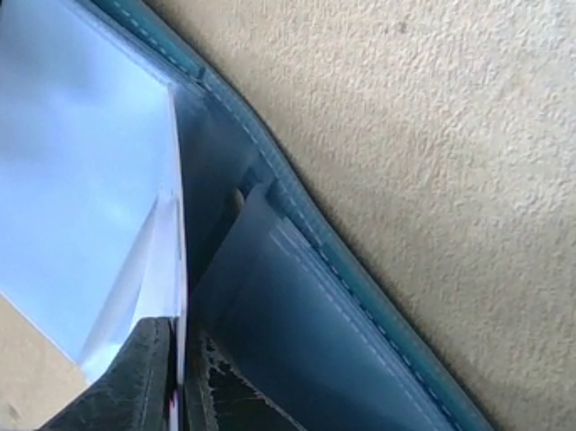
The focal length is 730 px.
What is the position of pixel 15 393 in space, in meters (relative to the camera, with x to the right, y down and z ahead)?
(-0.100, 0.065, 0.256)

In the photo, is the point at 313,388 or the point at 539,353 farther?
the point at 313,388

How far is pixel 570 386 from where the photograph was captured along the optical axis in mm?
104

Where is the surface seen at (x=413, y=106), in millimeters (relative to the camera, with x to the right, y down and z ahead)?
(18, -16, 112)

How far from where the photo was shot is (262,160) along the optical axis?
0.446 ft

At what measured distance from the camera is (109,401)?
0.092m

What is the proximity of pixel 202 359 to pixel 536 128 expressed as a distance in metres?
0.058

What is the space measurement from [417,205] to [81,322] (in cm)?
10.1

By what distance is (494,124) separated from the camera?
10.4cm

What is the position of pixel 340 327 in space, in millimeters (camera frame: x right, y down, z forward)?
(8, 19, 128)

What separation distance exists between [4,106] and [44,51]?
0.023 meters

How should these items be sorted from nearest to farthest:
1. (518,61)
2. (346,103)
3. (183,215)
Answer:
1. (518,61)
2. (346,103)
3. (183,215)

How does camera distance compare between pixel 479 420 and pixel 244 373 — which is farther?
pixel 244 373

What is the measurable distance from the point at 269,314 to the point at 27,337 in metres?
0.132

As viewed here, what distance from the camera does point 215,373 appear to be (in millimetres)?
106

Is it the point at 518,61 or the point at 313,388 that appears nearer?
the point at 518,61

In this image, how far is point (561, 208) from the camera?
0.327 feet

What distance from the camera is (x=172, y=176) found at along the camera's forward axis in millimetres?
141

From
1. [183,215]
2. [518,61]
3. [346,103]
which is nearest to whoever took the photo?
[518,61]

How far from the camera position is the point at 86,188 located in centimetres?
16.2

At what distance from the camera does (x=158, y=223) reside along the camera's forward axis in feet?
0.495
